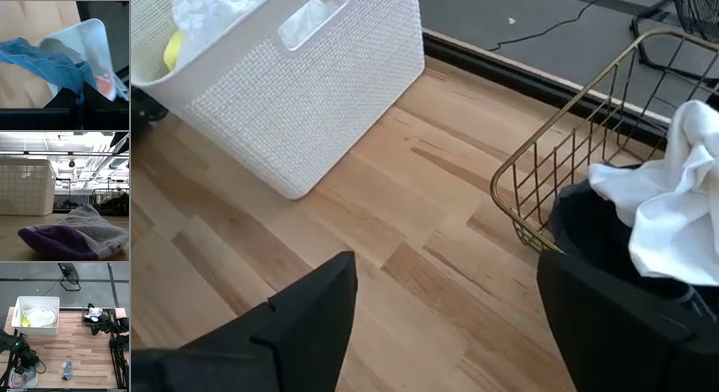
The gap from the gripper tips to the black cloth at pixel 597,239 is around 26 cm.
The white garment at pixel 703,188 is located 24 cm from the end effector's fingertips.
